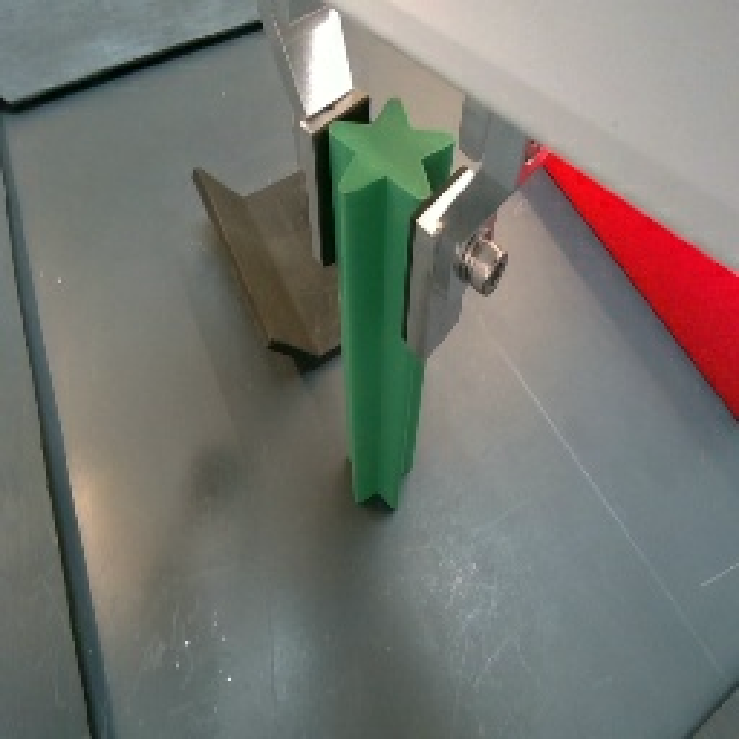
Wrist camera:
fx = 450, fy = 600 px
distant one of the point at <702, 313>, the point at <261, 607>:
The point at <702, 313>
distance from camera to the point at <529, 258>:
308 millimeters
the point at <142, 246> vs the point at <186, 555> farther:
The point at <142, 246>
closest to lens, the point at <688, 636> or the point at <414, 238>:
The point at <414, 238>
